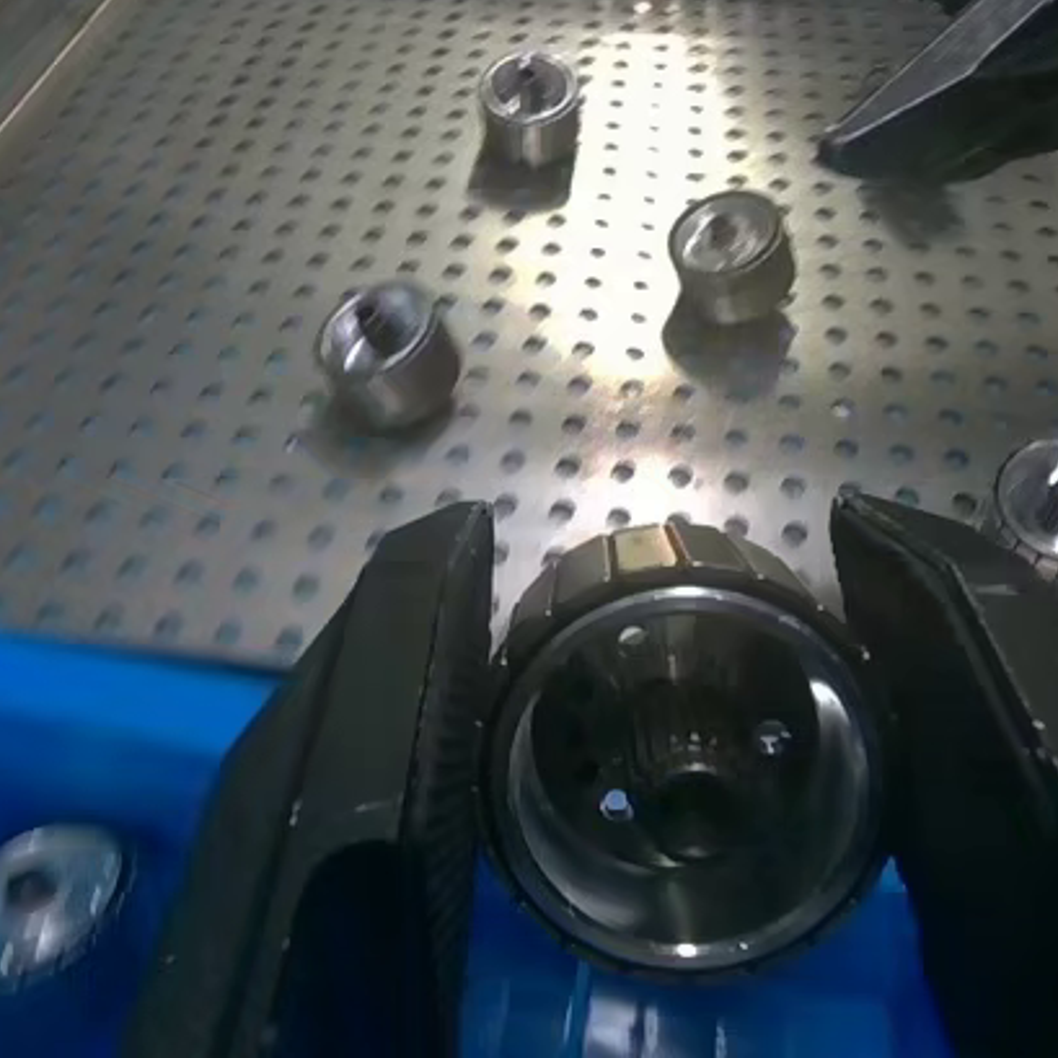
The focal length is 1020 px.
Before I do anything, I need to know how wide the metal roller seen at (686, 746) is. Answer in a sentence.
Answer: The metal roller seen at (686, 746) has a width of 33 millimetres.
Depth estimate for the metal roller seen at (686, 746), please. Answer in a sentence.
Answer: The metal roller seen at (686, 746) sits 85 millimetres from the camera.
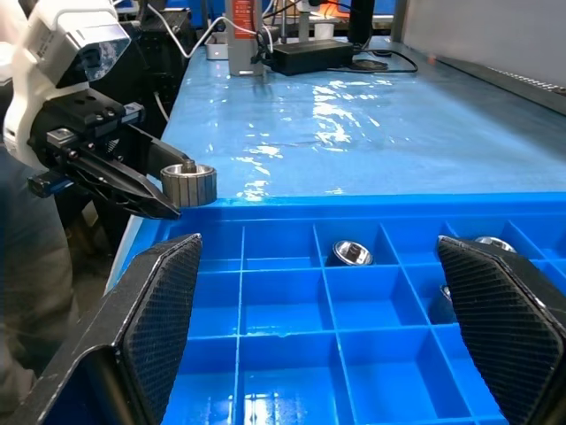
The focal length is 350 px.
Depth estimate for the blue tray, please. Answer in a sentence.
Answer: The blue tray sits 190 millimetres from the camera.
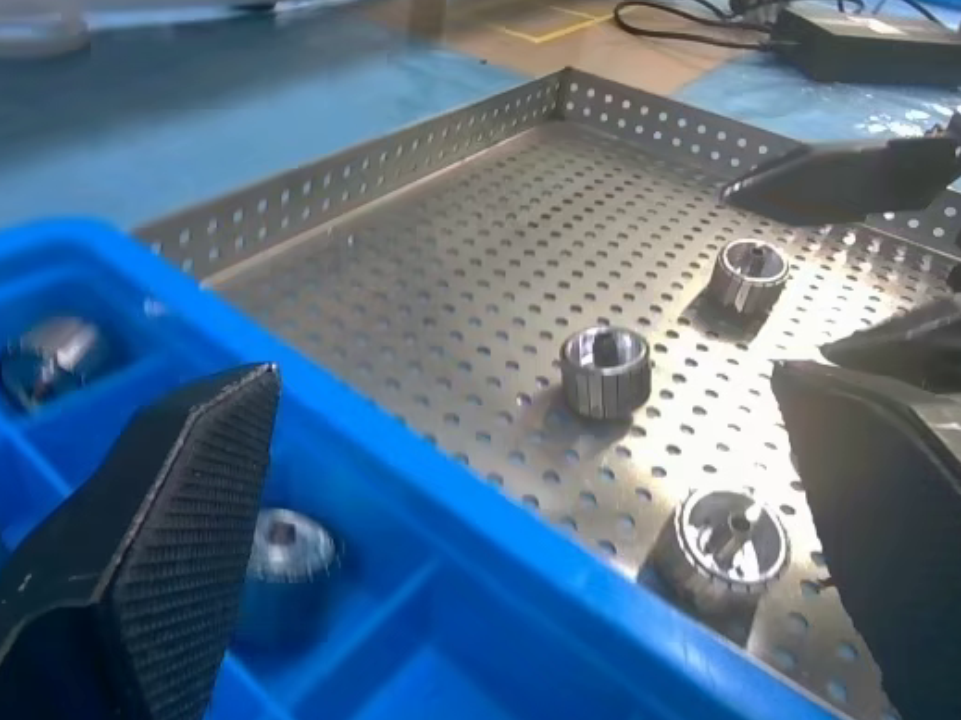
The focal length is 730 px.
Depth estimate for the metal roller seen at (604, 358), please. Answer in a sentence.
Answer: The metal roller seen at (604, 358) sits 294 millimetres from the camera.
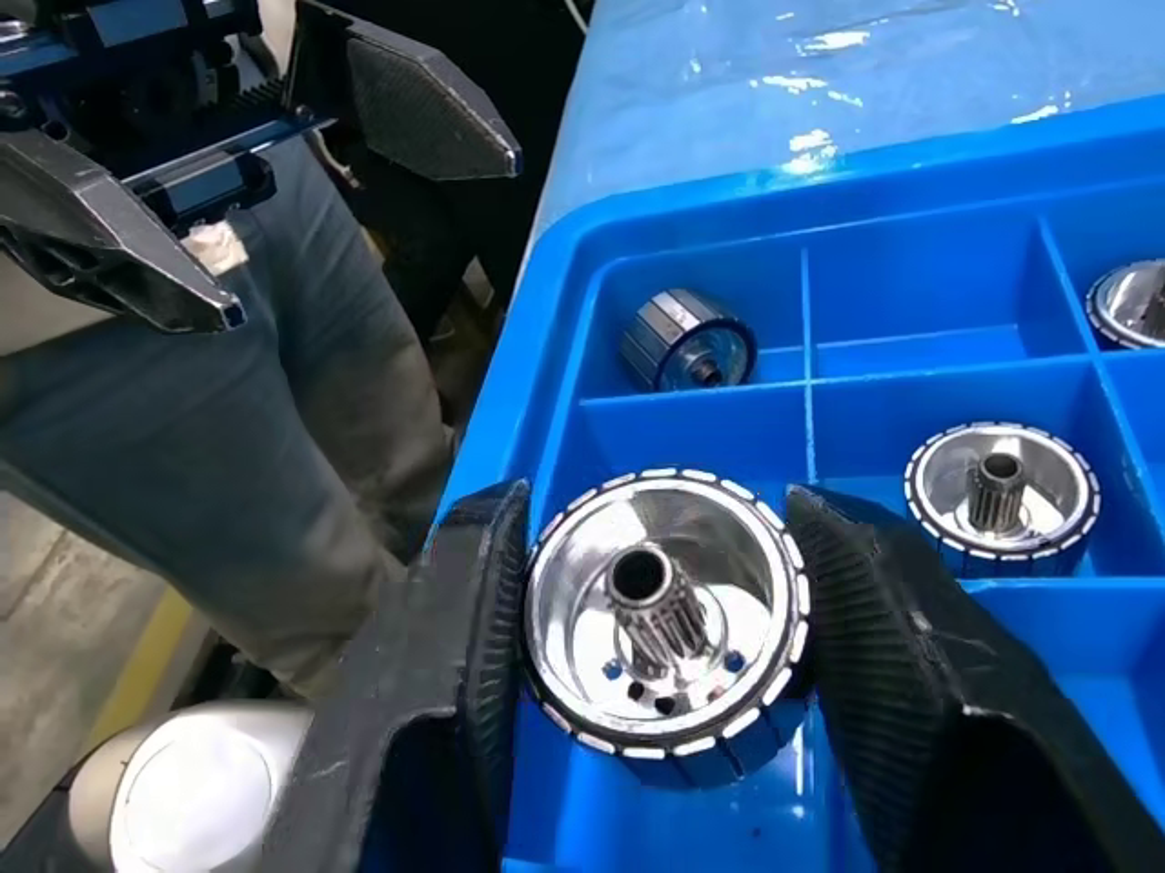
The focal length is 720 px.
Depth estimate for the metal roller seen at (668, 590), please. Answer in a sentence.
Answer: The metal roller seen at (668, 590) sits 80 millimetres from the camera.
